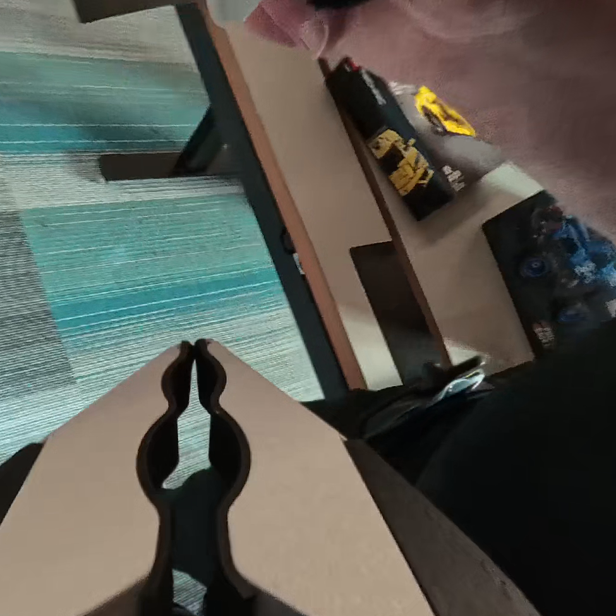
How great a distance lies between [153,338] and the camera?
1.282 meters

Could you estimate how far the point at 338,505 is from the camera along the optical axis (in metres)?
0.080

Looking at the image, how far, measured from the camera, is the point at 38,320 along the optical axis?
1113mm

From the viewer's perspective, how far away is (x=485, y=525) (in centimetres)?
24.0

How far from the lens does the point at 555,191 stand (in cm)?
28.4

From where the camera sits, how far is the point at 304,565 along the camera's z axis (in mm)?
68

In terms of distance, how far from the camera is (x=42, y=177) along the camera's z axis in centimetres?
127.0

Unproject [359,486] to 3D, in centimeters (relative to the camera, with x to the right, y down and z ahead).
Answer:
(0.8, 3.0, 8.5)

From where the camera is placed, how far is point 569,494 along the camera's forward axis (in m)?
0.223

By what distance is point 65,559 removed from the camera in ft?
0.202
